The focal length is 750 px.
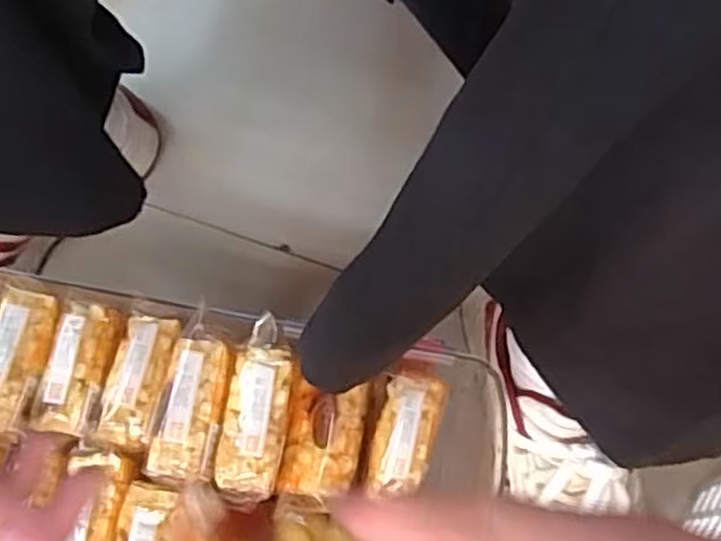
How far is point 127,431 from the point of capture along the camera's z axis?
1.334ft

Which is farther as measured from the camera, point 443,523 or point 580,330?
point 580,330

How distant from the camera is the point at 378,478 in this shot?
0.402 meters

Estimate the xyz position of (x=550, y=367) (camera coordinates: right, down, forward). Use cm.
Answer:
(9.3, 4.8, 36.9)

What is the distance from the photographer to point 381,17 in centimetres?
60.1

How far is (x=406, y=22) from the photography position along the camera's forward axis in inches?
23.68

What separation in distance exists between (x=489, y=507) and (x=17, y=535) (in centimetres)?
10.8

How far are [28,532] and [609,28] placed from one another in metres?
0.173

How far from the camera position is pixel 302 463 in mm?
407

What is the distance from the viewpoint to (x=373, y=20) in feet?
1.973

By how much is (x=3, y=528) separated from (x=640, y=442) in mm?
282

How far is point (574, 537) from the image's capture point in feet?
0.516

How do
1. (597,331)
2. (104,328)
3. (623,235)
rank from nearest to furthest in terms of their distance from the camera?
(623,235) → (597,331) → (104,328)

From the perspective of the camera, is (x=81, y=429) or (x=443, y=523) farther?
(x=81, y=429)

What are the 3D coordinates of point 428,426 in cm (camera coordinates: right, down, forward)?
(3.7, 8.6, 41.3)

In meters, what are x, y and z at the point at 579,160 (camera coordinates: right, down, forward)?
(0.057, -0.029, 0.197)

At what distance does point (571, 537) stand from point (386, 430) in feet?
0.852

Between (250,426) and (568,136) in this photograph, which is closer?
(568,136)

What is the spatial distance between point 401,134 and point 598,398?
1.038 feet

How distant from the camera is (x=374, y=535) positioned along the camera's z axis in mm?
190

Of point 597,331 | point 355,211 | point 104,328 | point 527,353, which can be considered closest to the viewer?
point 597,331

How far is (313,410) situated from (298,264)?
0.162 meters

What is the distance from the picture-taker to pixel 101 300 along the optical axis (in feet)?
1.410
